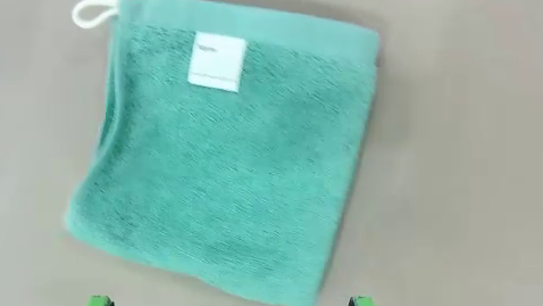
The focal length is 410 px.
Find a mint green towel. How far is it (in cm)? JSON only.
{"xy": [218, 187], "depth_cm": 25.2}
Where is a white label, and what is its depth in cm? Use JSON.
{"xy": [216, 63], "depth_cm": 23.4}
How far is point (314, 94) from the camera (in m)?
0.224
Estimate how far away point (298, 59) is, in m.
0.223
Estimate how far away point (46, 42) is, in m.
0.293
